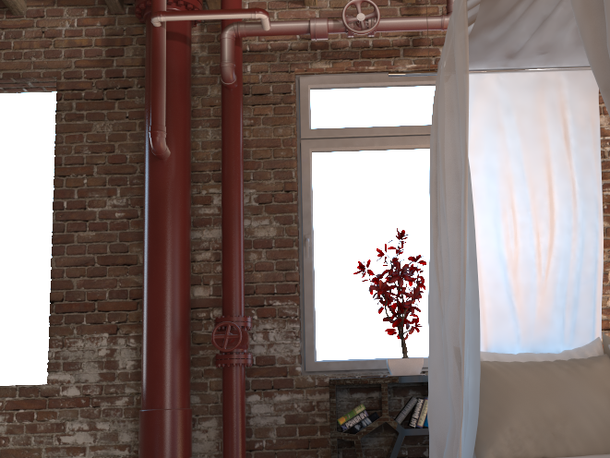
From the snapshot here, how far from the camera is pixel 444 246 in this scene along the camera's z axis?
306cm

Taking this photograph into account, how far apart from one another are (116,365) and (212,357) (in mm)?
536

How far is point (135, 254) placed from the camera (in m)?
4.72

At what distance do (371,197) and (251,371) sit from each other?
1.23m

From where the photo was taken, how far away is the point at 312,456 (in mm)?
4413

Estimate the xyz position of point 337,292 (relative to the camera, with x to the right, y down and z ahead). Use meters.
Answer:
(0.19, 0.37, 4.70)

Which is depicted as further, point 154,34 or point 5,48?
point 5,48

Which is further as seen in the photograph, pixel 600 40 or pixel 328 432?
pixel 328 432

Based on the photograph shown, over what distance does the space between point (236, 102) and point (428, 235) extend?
1.34 meters

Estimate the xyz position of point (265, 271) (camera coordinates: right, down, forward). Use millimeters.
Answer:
(-223, 246, 4656)

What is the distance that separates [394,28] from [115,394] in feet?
8.34

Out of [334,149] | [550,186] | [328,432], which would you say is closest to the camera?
[550,186]

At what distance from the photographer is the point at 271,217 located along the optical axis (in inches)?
186

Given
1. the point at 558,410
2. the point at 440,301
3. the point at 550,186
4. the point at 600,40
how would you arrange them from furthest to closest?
the point at 550,186
the point at 440,301
the point at 558,410
the point at 600,40

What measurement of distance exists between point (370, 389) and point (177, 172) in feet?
5.24

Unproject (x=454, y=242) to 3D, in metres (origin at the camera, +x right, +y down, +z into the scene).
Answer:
(0.54, 0.05, 2.93)

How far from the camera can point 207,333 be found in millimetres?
4598

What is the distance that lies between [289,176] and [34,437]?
79.7 inches

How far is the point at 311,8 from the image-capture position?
499 cm

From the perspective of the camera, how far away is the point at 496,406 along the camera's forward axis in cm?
288

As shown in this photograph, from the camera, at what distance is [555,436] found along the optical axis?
2.79 m

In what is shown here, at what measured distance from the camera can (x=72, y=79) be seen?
498 cm

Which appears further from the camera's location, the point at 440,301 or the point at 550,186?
the point at 550,186
